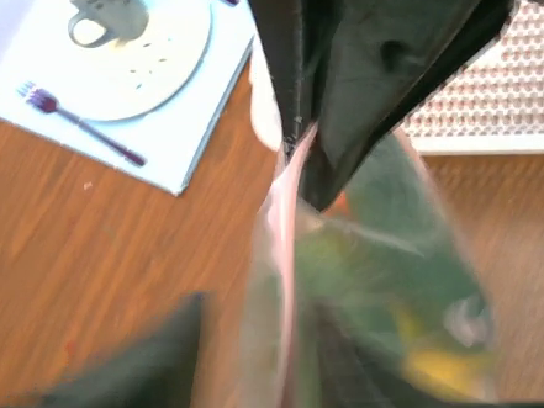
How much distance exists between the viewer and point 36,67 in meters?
0.599

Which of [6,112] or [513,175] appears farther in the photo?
[6,112]

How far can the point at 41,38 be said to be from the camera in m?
0.609

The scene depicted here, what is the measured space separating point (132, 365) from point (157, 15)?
544mm

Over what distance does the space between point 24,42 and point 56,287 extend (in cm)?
32.2

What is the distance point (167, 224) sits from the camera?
1.618ft

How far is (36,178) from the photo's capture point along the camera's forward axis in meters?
0.560

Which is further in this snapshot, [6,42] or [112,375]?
[6,42]

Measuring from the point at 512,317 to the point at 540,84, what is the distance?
20.7cm

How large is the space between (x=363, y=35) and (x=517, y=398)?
373 millimetres

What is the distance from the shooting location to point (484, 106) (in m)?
0.430

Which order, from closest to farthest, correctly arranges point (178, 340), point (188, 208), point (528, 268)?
point (178, 340) < point (528, 268) < point (188, 208)

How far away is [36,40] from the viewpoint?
0.612 m

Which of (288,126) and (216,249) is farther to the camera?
(216,249)

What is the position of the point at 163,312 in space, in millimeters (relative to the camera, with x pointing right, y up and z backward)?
(-106, -106, -468)

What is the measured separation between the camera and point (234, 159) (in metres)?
0.492

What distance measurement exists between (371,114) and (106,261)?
0.449 m

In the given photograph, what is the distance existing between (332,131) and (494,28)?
4.9cm

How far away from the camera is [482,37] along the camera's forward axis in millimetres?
122

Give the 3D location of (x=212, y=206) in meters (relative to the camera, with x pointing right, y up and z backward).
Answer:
(-0.059, -0.003, -0.484)

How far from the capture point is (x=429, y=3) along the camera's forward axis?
73 mm

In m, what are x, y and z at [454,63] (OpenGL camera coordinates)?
(0.049, 0.037, -0.128)

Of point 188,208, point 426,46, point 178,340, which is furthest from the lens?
point 188,208
